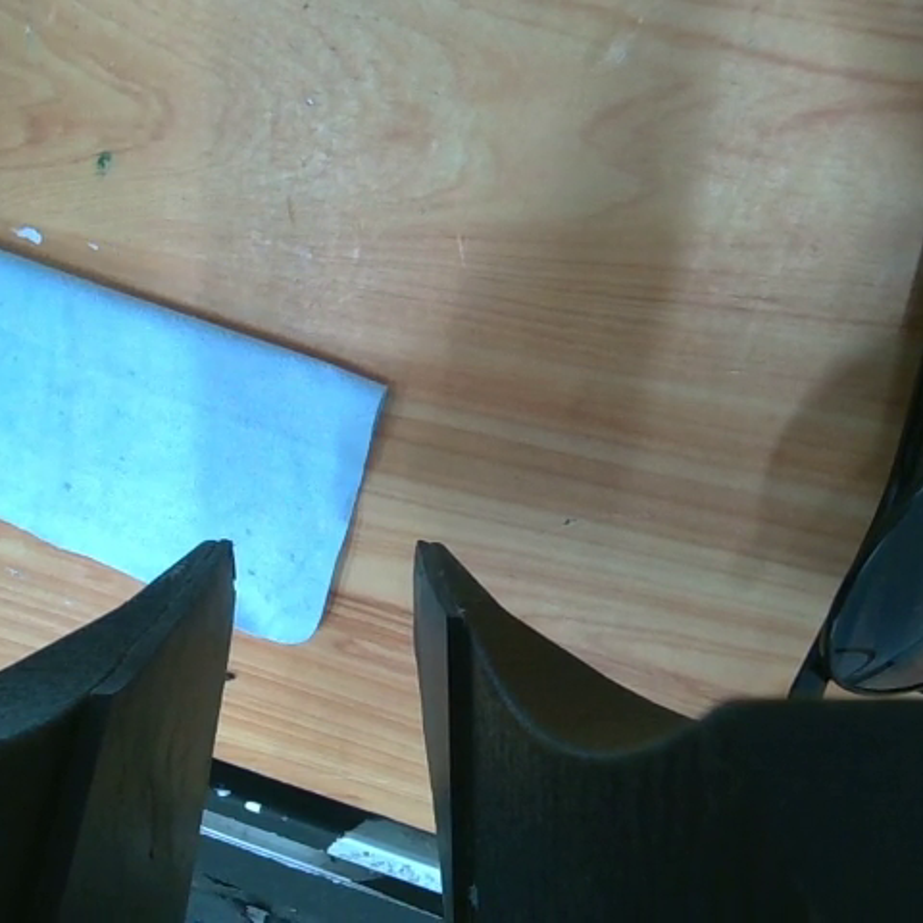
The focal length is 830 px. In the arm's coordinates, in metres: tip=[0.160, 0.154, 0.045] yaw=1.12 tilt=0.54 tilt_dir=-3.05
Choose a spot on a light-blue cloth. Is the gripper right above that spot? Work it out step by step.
Light-blue cloth: pixel (125, 427)
Spot straight below the gripper: (372, 489)
Error right in the picture ≈ -0.058 m
Error up in the picture ≈ 0.007 m
Picture right, in the arm's axes = (cos(yaw), sin(yaw)) = (cos(1.12), sin(1.12)) = (0.436, 0.900)
Picture up, in the arm's axes = (-sin(yaw), cos(yaw)) = (-0.900, 0.436)
Move = error right × picture right + error up × picture up = -0.058 × (0.436, 0.900) + 0.007 × (-0.900, 0.436) = (-0.032, -0.049) m
Target = tip + move = (0.160, 0.154) + (-0.032, -0.049) = (0.128, 0.105) m
Length of the move = √((-0.032)² + (-0.049)²) = 0.059 m
Lined up (within 0.02 m)? 0.059 ≥ 0.02, so no
